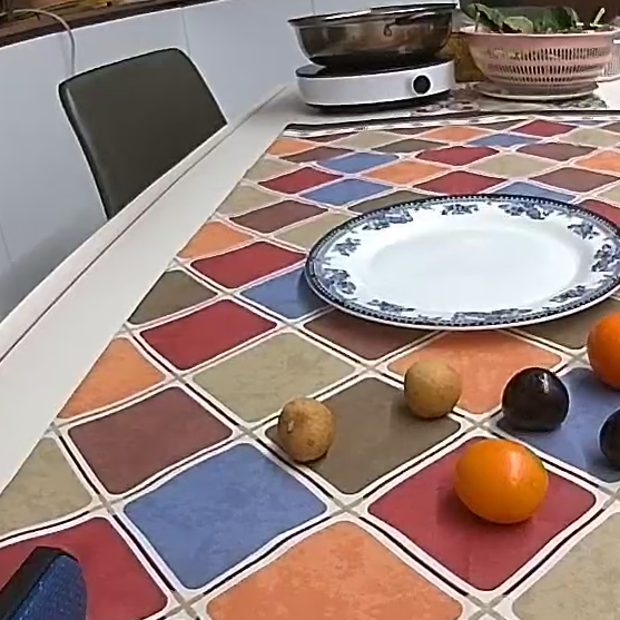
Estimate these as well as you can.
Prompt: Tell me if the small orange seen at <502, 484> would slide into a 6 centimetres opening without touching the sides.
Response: yes

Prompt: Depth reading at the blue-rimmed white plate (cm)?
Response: 45.6

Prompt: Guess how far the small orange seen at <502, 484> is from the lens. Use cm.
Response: 24.2

